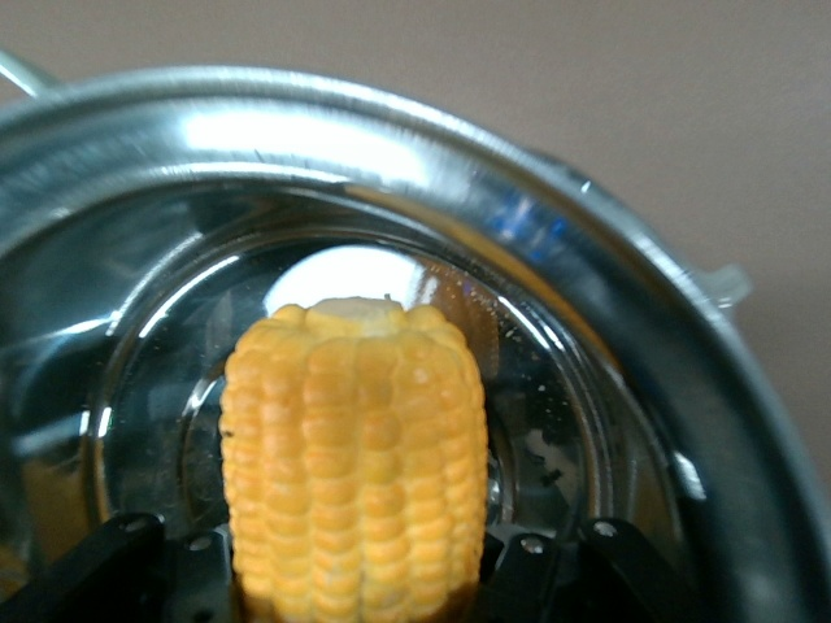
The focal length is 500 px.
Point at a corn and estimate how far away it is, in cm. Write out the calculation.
Location: (353, 427)
Endpoints: (223, 460), (486, 460)
Span in pixels = 486 − 223 = 263 px
Real span ≈ 5.0 cm
Distance from the camera = focal length × real span ÷ span in pixels = 500 × 5.0 ÷ 263 = 9.5 cm
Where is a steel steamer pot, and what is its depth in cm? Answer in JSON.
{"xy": [179, 201], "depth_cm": 12.7}
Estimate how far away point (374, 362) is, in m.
0.092
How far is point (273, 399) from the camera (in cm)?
8.8
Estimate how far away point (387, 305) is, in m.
0.107
